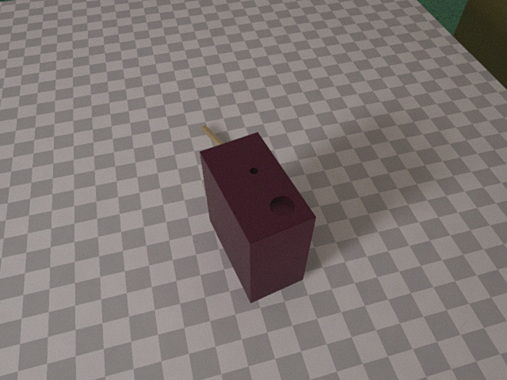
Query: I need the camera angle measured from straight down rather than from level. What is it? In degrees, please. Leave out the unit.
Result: 38
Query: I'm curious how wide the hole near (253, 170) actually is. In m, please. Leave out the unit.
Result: 0.005
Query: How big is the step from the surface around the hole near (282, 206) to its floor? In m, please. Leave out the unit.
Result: 0.004
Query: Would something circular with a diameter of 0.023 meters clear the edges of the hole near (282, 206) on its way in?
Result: No
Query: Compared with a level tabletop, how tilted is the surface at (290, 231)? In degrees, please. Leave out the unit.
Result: 89
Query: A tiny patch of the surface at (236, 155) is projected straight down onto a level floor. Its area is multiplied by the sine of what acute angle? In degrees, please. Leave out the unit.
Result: 90
